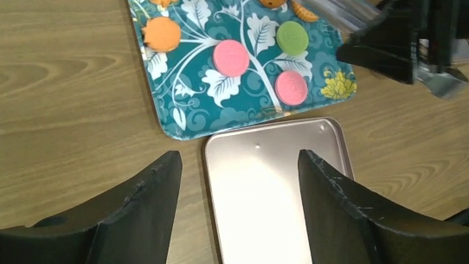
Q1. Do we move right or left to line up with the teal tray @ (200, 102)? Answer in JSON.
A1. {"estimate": "left"}

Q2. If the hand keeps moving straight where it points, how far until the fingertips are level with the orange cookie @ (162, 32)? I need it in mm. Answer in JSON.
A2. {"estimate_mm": 218}

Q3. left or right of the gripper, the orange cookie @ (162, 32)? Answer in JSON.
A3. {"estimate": "left"}

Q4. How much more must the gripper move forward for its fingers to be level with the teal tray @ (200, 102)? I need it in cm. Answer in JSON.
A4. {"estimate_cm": 17.0}

